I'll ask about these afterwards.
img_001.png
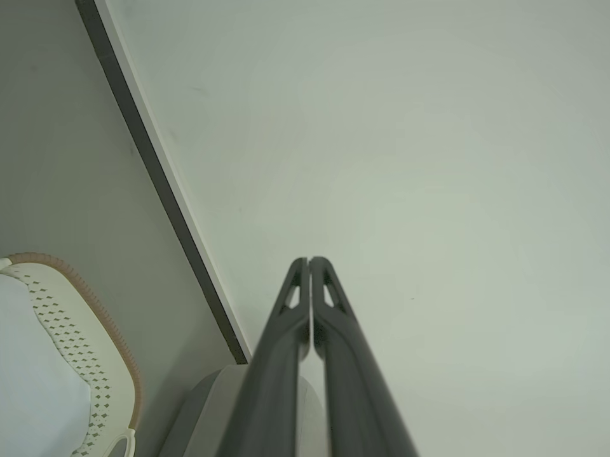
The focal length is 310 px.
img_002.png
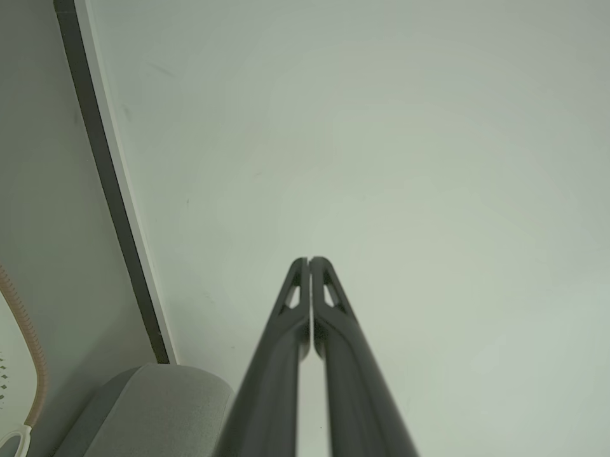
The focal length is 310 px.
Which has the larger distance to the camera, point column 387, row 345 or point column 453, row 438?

The more distant is point column 453, row 438.

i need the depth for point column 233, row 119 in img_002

Point column 233, row 119 in img_002 sits about 25.9 in away.

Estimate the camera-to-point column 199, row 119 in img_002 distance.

Close to 26.0 in.

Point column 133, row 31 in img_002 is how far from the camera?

Point column 133, row 31 in img_002 sits about 23.3 in away.

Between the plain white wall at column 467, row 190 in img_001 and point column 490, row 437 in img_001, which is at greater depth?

Point column 490, row 437 in img_001, it's more distant.

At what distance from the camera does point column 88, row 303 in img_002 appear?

Looks like 26.5 in.

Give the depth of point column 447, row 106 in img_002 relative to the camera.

It's about 25.1 in away.

